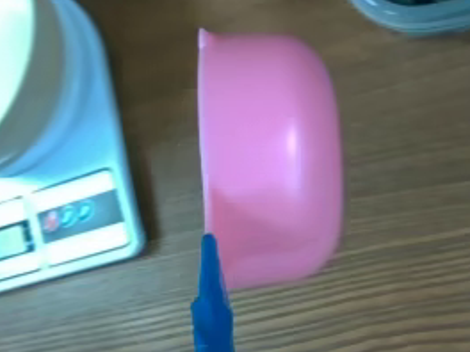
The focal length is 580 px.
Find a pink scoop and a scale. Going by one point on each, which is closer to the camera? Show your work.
Pink scoop: at (266, 96), depth: about 13.5 cm
Scale: at (41, 217), depth: about 40.5 cm
Compare the depths: 13.5 < 40.5
Answer: pink scoop
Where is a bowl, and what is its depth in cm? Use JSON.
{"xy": [412, 22], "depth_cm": 28.7}
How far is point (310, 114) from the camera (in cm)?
13.4
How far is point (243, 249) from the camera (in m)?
0.134
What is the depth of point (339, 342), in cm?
35.6
